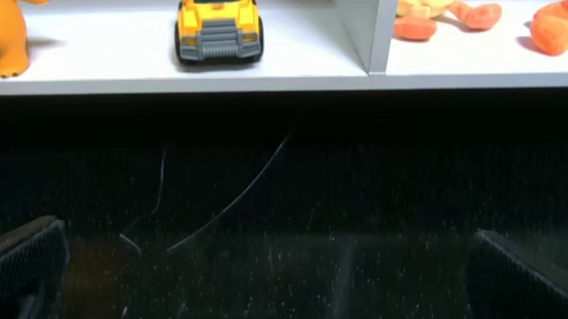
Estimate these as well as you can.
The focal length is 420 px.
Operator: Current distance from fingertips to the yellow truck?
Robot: 8.3 inches
